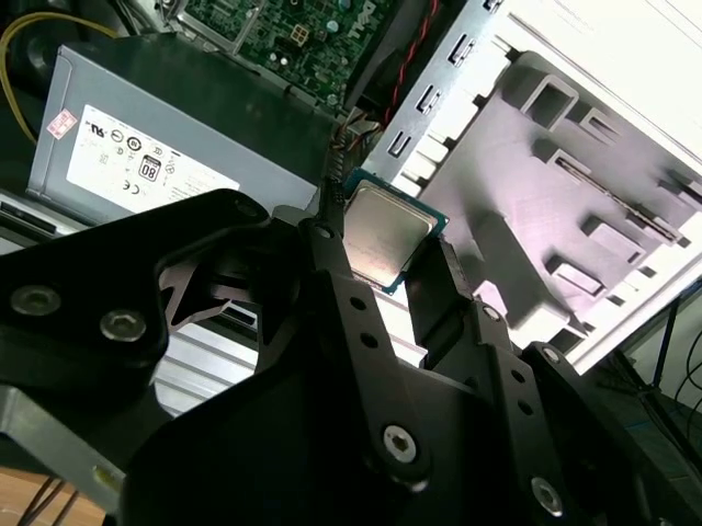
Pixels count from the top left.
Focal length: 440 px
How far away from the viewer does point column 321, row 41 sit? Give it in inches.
12.1 inches
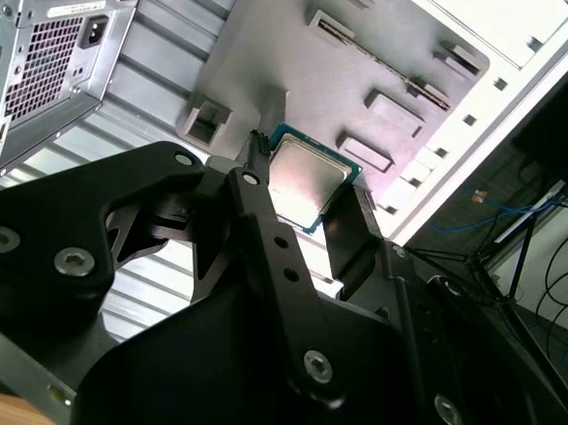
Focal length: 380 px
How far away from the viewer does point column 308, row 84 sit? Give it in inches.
13.6 inches
